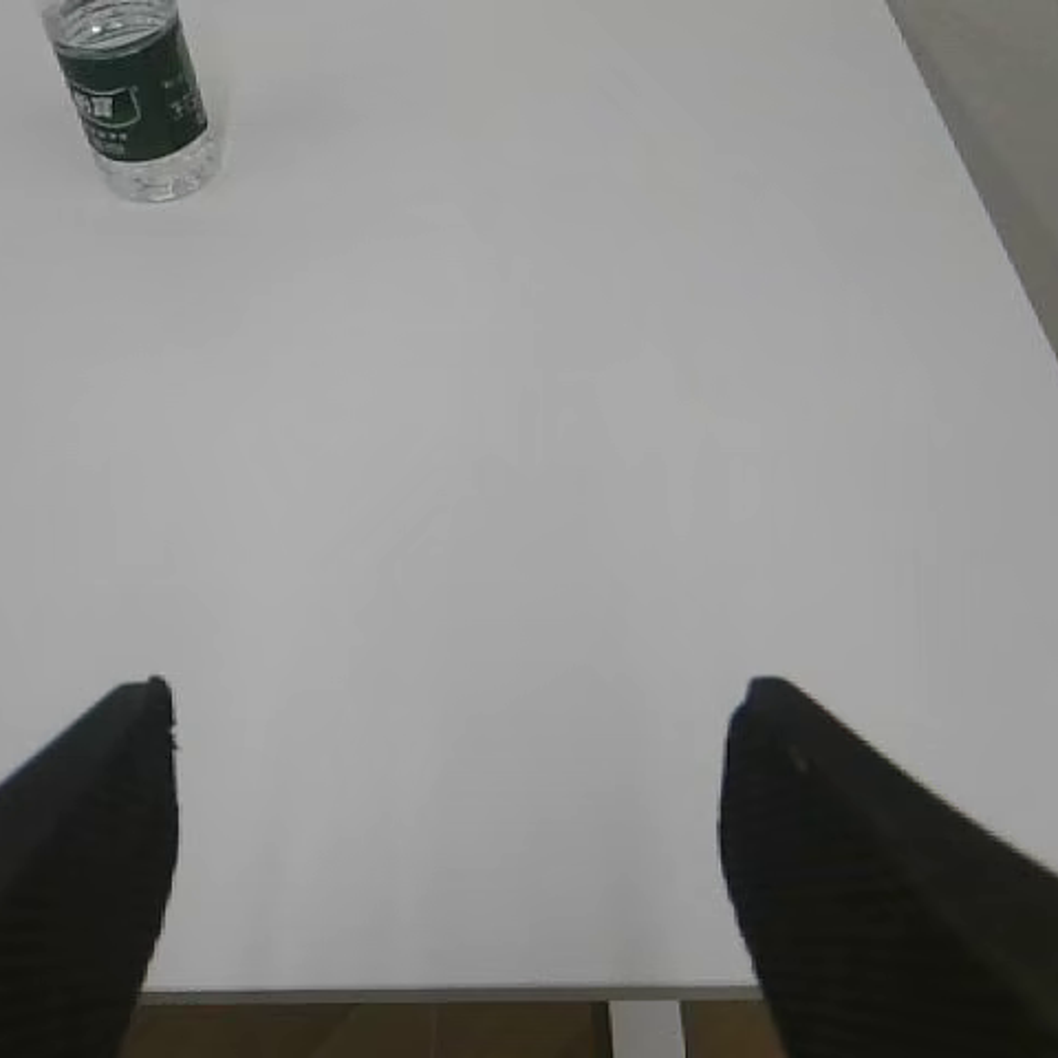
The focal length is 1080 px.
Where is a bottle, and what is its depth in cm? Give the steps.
Position in the image: (122, 49)
Opposite edges: (77, 109), (192, 70)
Apparent span = sqrt((192 - 77)**2 + (109 - 70)**2) = 121 px
True span ~ 5.6 cm
Distance from the camera = focal length * true span / apparent span = 1080 * 5.6 / 121 = 50.0 cm
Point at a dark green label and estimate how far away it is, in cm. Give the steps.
Position in the image: (135, 98)
Opposite edges: (78, 111), (194, 78)
Apparent span = sqrt((194 - 78)**2 + (111 - 78)**2) = 121 px
True span ~ 5.6 cm
Distance from the camera = focal length * true span / apparent span = 1080 * 5.6 / 121 = 50.0 cm
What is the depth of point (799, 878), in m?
0.097
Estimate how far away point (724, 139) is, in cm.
55.9
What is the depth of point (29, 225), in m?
0.531
